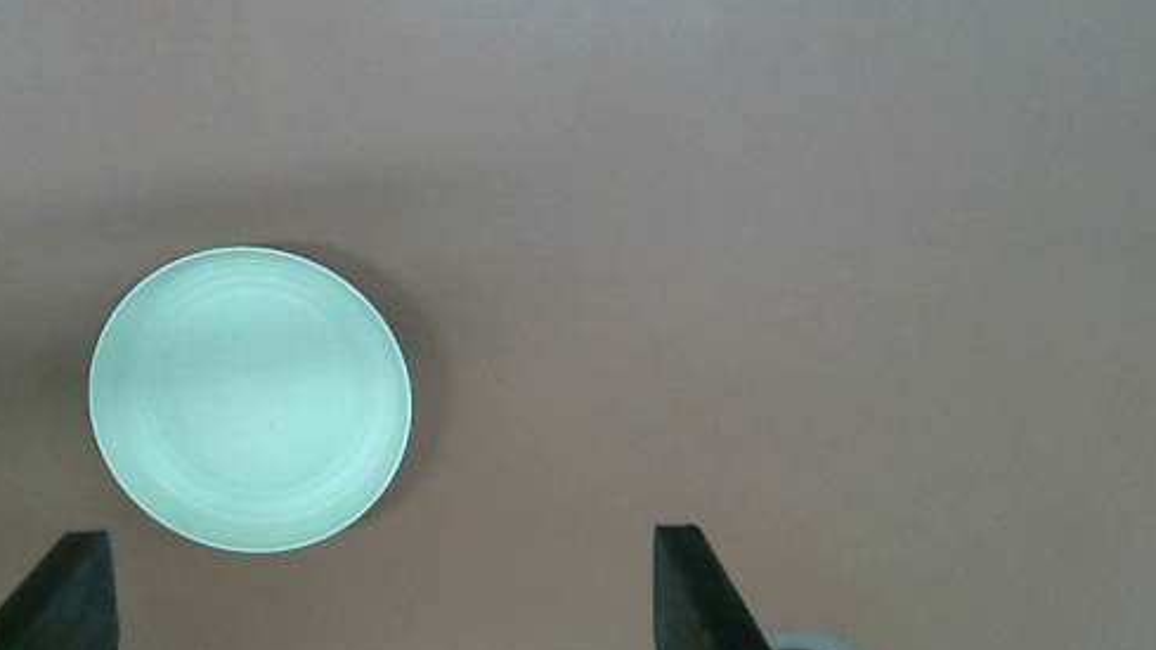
The real width of the pale green plate at (247, 386) is roughly 22.3 centimeters.
The distance from the camera to the pale green plate at (247, 386) is 64.6 centimeters.
